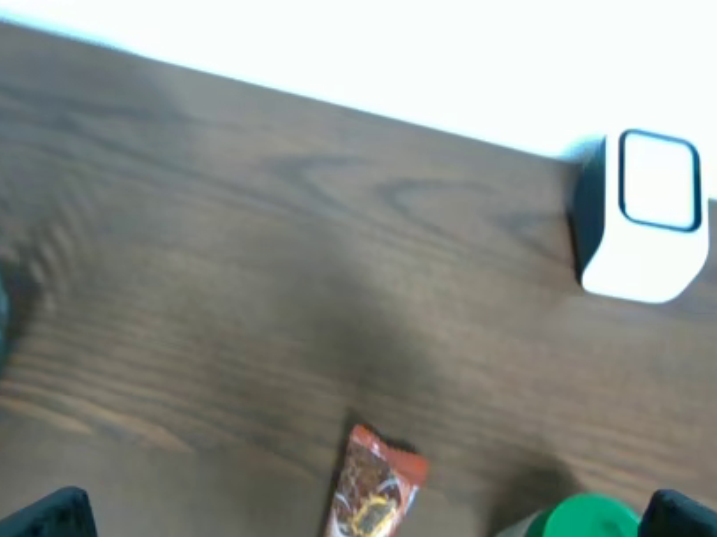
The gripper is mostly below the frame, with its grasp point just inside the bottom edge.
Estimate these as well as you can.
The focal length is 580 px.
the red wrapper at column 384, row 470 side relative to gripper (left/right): right
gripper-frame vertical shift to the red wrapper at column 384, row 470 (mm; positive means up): -173
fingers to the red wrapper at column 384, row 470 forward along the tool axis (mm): 211
